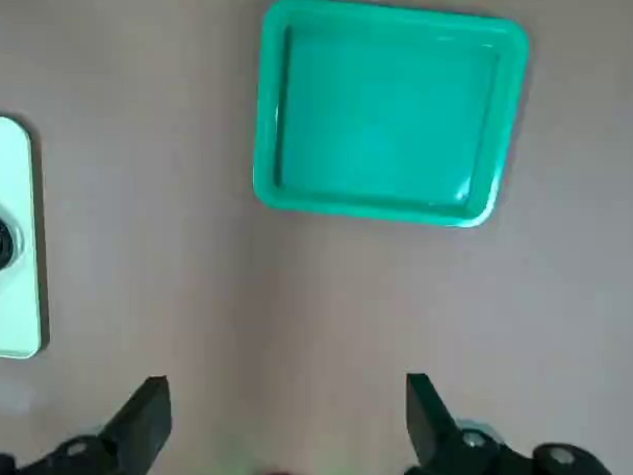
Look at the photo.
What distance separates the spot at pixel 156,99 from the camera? 54.7 centimeters.
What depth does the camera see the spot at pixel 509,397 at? 65.4 centimeters.
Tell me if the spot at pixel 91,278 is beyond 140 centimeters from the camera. No.
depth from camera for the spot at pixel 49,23 52.5 centimeters.
